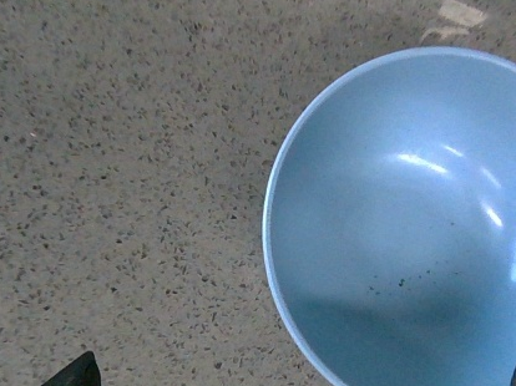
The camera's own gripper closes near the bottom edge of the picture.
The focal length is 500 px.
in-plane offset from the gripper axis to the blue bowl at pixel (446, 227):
Right: 0.08m, down: 0.03m
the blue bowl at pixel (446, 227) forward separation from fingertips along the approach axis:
0.13m
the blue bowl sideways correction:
Right: 0.08m
